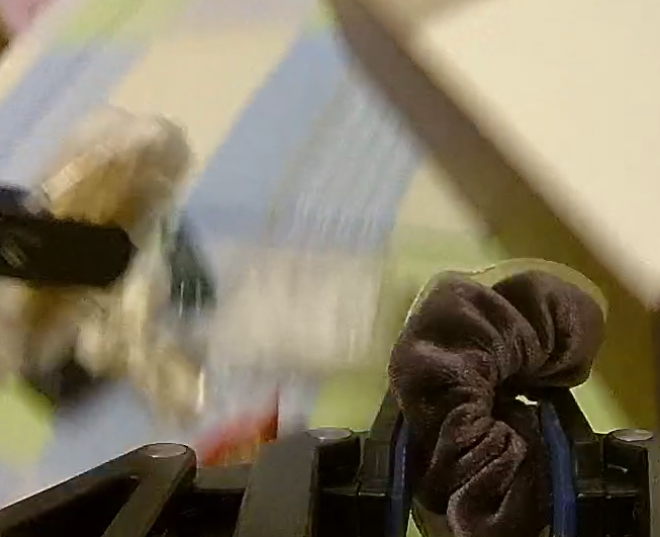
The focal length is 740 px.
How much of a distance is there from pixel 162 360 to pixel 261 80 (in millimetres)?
228

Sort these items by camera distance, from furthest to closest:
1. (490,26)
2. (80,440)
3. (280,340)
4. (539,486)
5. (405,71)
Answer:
(490,26)
(80,440)
(280,340)
(405,71)
(539,486)

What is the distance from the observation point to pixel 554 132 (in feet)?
1.221

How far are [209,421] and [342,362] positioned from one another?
0.074 meters

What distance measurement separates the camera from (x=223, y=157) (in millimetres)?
459

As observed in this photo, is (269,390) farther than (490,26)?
No

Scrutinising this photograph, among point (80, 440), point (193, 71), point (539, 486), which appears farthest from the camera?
point (193, 71)

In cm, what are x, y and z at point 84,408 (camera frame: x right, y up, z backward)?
(-12.9, -7.2, -37.6)

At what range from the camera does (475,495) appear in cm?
11.0

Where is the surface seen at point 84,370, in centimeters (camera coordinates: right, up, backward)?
(-13.0, -5.4, -38.2)

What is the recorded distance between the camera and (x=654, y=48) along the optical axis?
385 millimetres

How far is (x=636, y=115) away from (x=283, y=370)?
0.711 feet

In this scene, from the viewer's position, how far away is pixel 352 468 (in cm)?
10.2

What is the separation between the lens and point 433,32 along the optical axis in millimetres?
459

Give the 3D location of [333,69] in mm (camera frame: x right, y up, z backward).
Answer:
(0, 127, -477)

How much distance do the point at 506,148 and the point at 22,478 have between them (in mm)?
295

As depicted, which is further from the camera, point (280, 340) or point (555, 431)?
point (280, 340)

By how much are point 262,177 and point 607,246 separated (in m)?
0.276

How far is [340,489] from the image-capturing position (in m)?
0.096

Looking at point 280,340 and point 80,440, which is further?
point 80,440

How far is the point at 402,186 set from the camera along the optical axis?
0.391 metres

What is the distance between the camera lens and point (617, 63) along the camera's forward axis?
38.8cm

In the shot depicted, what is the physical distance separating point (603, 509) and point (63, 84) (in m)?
0.601
